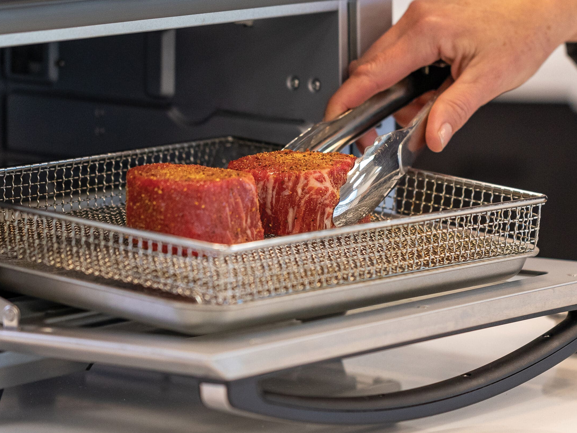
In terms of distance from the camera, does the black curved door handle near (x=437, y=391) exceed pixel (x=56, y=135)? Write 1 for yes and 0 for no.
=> 0
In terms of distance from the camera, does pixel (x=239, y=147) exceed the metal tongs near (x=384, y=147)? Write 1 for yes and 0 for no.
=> 1
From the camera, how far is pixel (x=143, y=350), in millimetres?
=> Pixel (x=143, y=350) sits about 668 millimetres away.
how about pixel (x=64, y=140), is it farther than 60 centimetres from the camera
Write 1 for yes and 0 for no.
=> 1
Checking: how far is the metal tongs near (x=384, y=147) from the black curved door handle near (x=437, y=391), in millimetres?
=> Somewhere around 160 millimetres.
